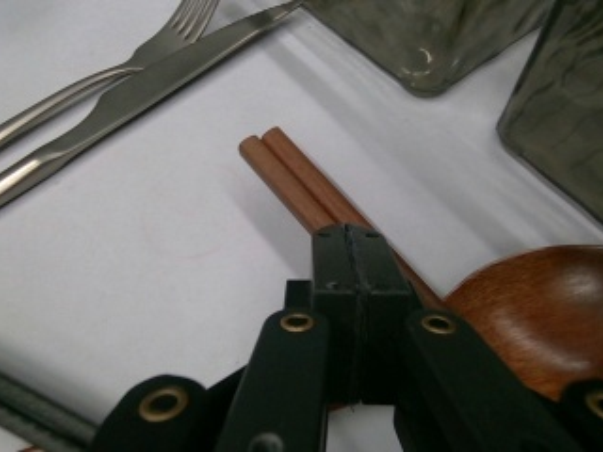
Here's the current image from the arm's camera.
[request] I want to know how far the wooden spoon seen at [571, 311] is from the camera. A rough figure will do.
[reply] Around 10 centimetres.
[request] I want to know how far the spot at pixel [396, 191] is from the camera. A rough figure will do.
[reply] Around 14 centimetres.
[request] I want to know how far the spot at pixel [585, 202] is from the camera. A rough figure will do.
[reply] Around 12 centimetres.
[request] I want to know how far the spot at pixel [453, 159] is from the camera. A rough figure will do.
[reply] Around 14 centimetres.
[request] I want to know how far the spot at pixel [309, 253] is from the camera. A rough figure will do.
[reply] Around 13 centimetres.
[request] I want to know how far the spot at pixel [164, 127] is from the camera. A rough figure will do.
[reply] Around 17 centimetres.
